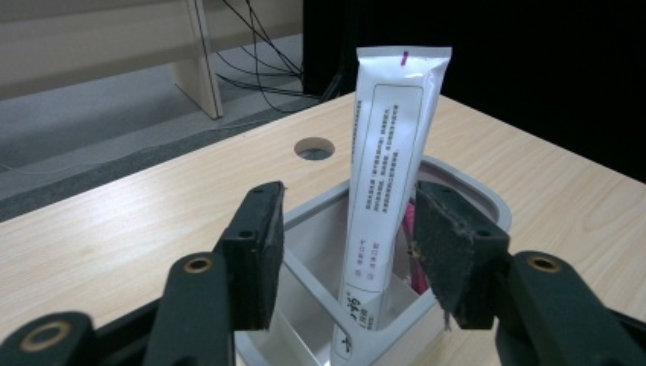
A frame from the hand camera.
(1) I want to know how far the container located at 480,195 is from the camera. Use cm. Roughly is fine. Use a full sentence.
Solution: The distance from the camera to the container located at 480,195 comes out to 18cm.
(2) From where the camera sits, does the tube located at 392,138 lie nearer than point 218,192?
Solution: Yes
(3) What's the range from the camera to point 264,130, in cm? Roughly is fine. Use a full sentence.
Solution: The camera is separated from point 264,130 by 44cm.
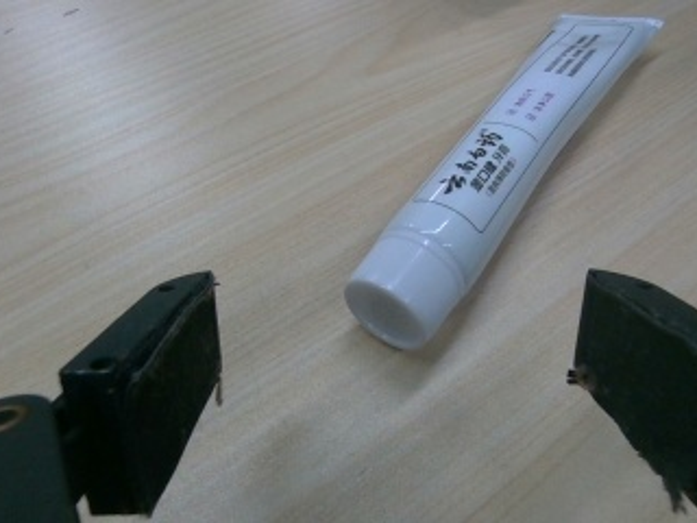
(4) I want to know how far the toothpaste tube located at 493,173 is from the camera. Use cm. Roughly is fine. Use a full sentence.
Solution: The distance from the camera to the toothpaste tube located at 493,173 comes out to 14cm.
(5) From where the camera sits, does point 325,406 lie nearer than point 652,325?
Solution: No
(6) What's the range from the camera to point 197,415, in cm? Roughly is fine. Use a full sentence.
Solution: The camera is separated from point 197,415 by 9cm.
